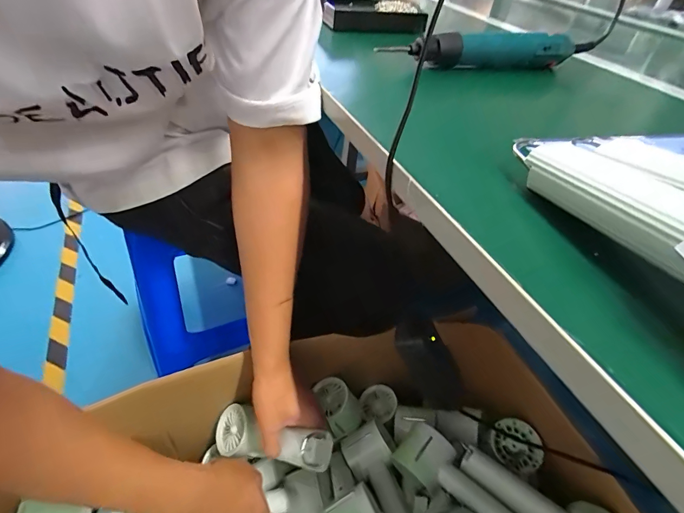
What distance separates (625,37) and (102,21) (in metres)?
1.747

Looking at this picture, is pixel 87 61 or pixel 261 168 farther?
pixel 261 168

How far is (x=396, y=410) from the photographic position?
1.813 ft

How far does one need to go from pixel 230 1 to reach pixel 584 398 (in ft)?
1.013

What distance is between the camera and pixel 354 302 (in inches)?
19.83

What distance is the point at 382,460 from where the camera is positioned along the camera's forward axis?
47.3cm

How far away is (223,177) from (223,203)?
0.030 metres

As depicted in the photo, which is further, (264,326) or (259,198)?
(264,326)

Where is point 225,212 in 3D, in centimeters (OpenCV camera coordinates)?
(-13.9, -5.2, 42.9)

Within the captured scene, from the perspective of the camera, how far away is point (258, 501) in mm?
404

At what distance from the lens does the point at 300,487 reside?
47.4 cm

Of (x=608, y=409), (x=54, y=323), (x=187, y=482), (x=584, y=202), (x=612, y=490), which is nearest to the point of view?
(x=608, y=409)

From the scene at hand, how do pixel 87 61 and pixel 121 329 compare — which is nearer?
pixel 87 61

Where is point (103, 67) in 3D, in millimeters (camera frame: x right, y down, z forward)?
(-167, -132, 253)

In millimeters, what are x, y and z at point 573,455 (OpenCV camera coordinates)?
(271, 233, 424)

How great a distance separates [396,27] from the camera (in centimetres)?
47.3

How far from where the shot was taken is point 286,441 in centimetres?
41.7

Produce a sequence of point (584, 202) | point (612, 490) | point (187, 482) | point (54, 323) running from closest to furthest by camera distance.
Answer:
point (584, 202) < point (187, 482) < point (612, 490) < point (54, 323)

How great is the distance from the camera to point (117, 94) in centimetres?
27.8

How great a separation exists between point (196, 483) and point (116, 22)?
0.389 m

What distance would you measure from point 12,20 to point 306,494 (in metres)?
0.534

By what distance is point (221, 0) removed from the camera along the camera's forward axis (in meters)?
0.250

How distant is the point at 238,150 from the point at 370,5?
13.99 inches
